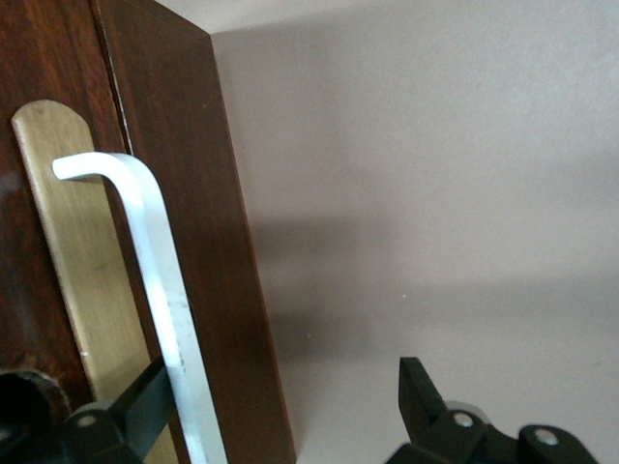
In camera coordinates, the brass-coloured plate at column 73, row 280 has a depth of 13.0 cm.
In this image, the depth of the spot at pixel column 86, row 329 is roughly 13.2 cm.
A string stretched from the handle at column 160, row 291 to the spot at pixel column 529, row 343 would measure 23.9 cm.
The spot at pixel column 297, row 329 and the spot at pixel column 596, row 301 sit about 20.3 cm from each other.
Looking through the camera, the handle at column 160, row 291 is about 12.5 cm away.
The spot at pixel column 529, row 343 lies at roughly 25.0 cm from the camera.
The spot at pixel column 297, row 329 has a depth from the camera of 29.7 cm.
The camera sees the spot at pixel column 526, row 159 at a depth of 23.0 cm.
